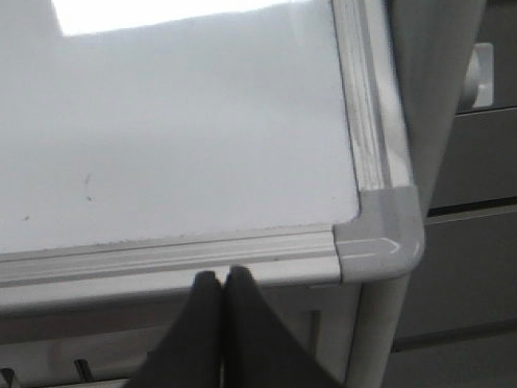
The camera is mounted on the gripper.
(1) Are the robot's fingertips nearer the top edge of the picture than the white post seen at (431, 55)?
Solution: No.
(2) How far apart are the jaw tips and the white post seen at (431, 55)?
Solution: 11.3 cm.
